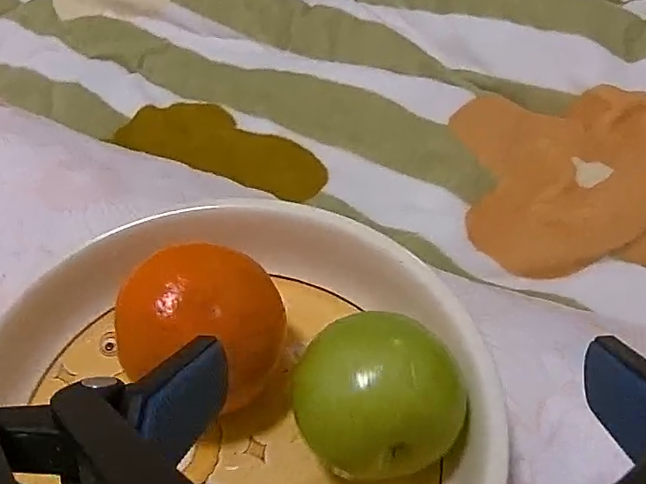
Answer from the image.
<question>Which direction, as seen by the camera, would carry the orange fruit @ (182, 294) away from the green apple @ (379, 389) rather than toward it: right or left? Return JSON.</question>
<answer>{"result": "left"}</answer>
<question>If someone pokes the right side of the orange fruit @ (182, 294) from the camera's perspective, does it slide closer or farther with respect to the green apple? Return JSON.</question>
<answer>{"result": "farther"}</answer>
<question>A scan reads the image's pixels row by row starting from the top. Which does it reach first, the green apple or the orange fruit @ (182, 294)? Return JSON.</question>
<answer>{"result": "the orange fruit"}</answer>
